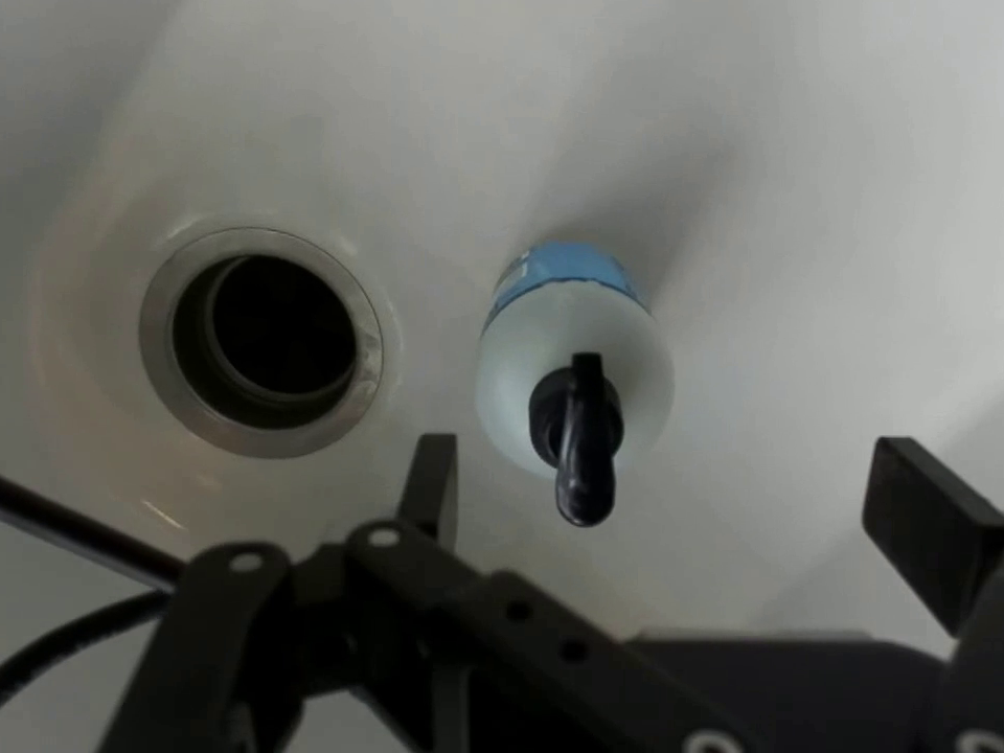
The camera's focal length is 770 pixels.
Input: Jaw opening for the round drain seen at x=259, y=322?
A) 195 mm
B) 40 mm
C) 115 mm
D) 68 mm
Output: C
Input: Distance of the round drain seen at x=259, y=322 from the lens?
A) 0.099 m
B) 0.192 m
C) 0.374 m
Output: C
